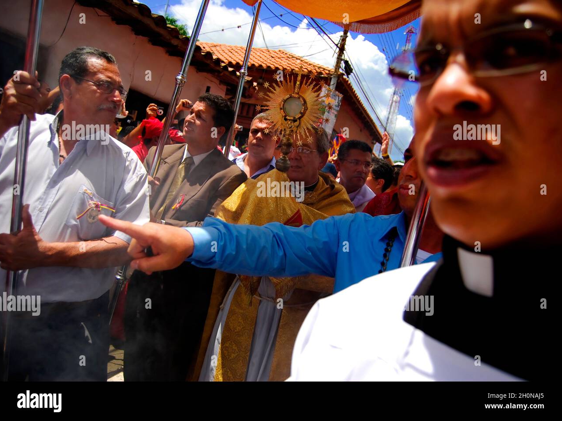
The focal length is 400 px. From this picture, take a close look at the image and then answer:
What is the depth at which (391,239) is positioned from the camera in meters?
1.86

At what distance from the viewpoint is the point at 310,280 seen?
2.44 metres

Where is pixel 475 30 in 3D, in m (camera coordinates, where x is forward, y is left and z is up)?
(0.69, -0.34, 0.31)

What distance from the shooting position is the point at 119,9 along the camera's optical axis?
4.81m

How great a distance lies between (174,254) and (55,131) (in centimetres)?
127

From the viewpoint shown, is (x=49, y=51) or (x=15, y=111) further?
(x=49, y=51)

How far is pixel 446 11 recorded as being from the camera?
0.73m

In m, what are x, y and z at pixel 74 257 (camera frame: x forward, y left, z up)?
(2.04, 1.06, -0.24)

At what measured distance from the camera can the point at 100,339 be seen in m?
2.33

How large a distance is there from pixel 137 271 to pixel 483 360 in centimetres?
259

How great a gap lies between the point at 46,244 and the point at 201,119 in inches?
68.9

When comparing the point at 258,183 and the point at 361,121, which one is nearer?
the point at 258,183

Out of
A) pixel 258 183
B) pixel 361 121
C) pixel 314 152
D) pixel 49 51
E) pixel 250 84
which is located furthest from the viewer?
pixel 361 121

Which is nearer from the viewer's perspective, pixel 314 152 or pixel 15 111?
pixel 15 111

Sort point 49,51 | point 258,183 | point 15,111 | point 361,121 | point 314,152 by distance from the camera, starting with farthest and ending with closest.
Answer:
1. point 361,121
2. point 49,51
3. point 314,152
4. point 258,183
5. point 15,111

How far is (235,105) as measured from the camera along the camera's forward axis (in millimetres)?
3414

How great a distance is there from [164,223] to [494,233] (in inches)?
93.7

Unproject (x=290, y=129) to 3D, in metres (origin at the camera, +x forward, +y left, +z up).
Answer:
(2.76, -0.07, 0.56)

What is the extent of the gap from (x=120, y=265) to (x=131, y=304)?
805mm

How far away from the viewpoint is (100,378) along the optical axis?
7.65 feet

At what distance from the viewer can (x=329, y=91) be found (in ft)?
11.4

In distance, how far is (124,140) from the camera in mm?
4607

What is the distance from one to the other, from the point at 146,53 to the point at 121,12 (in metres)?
1.36
